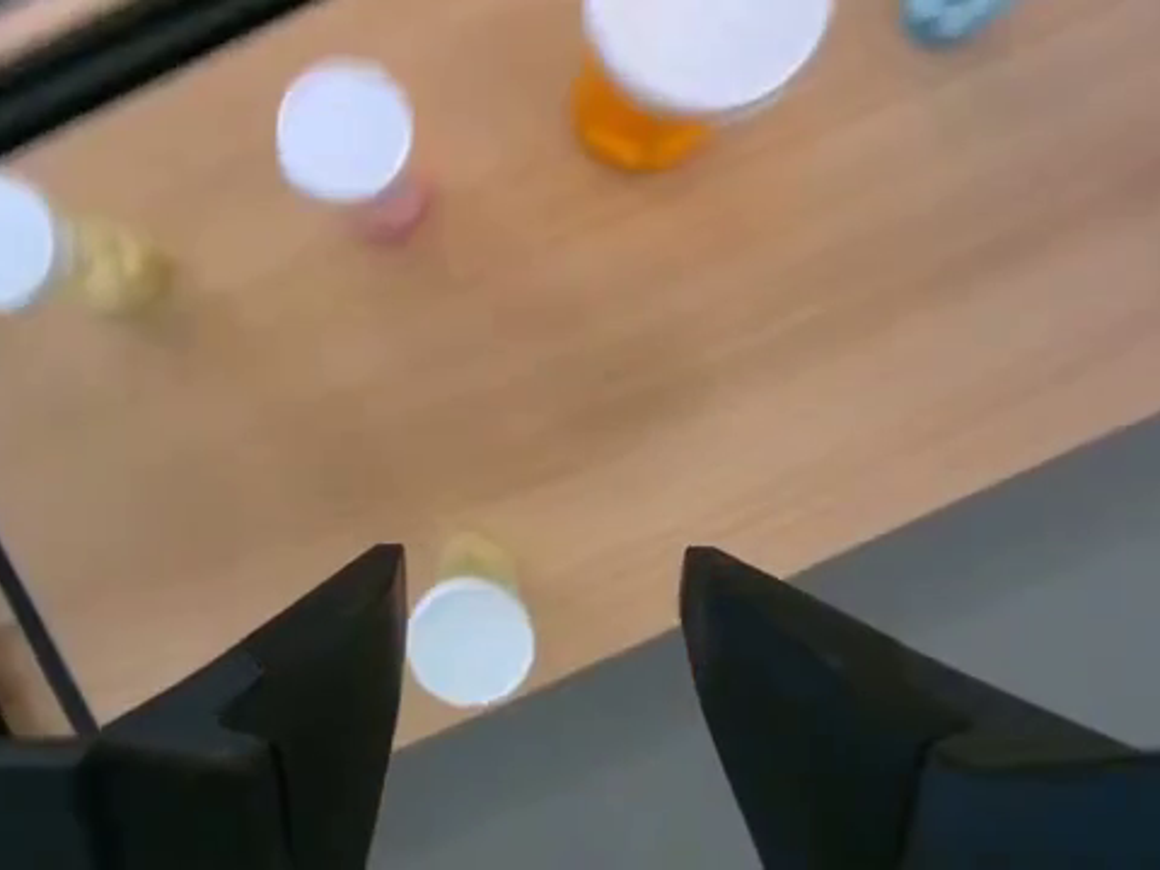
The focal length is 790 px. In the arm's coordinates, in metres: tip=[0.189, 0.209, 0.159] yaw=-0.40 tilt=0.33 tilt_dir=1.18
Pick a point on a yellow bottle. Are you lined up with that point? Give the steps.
Yellow bottle: at (470, 634)
Where the gripper would land: (515, 503)
Offset right in the picture: about -0.012 m
Offset up in the picture: about -0.021 m
Picture right, in the arm's axes = (cos(yaw), sin(yaw)) = (cos(-0.40), sin(-0.40)) = (0.921, -0.389)
Picture up, in the arm's axes = (-sin(yaw), cos(yaw)) = (0.389, 0.921)
Move = offset right * picture right + offset up * picture up = -0.012 * (0.921, -0.389) + (-0.021) * (0.389, 0.921) = (-0.019, -0.015) m
Goal = tip + move = (0.189, 0.209) + (-0.019, -0.015) = (0.170, 0.194) m
Length of the move = sqrt((-0.019)^2 + (-0.015)^2) = 0.024 m
Lined up (within 0.02 m)? 0.024 >= 0.02, so no
